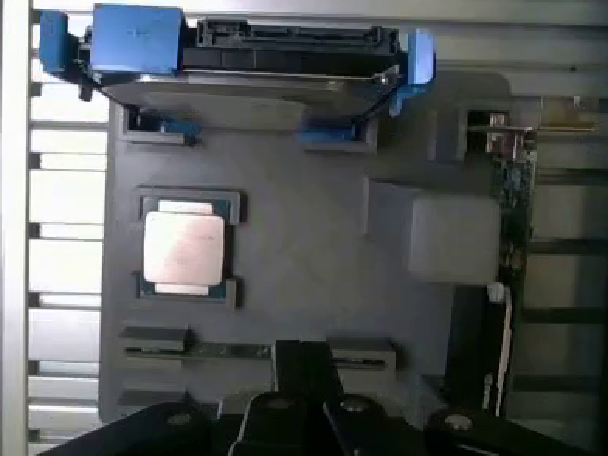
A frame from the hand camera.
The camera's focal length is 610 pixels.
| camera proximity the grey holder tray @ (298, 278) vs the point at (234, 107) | the point at (234, 107) |
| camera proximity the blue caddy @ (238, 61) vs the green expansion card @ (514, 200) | the blue caddy |
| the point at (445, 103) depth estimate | 0.334 metres |
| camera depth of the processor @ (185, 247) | 0.318 metres |
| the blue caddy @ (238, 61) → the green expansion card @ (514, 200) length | 0.150 metres |
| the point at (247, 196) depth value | 0.331 metres |
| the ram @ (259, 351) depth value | 0.340 metres |
